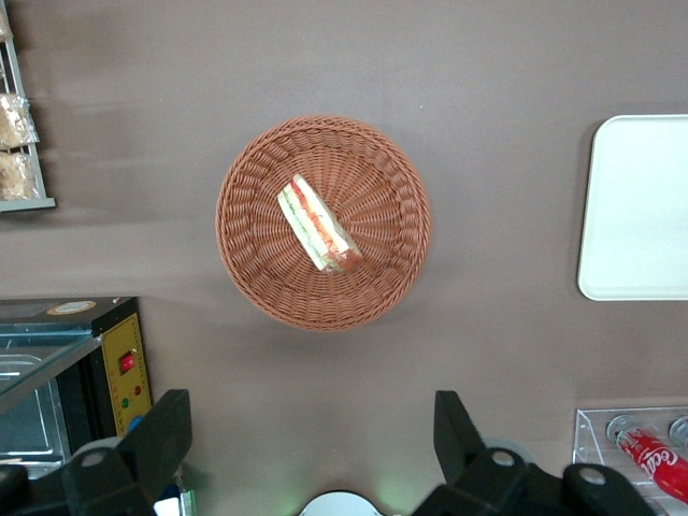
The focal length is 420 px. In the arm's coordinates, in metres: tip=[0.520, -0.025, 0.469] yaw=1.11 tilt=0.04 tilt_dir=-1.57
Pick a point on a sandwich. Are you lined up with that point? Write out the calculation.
Sandwich: pixel (318, 224)
Spot straight below the gripper: (345, 254)
Offset right in the image ≈ -0.034 m
Offset up in the image ≈ 0.035 m
Image right, in the arm's axes = (cos(yaw), sin(yaw)) = (cos(1.11), sin(1.11)) = (0.445, 0.896)
Image up, in the arm's axes = (-sin(yaw), cos(yaw)) = (-0.896, 0.445)
Move = offset right × image right + offset up × image up = -0.034 × (0.445, 0.896) + 0.035 × (-0.896, 0.445) = (-0.046, -0.015) m
New position = tip + move = (0.520, -0.025) + (-0.046, -0.015) = (0.474, -0.040) m
Distance to move = √((-0.046)² + (-0.015)²) = 0.048 m
Lined up (within 0.02 m)? 0.048 ≥ 0.02, so no
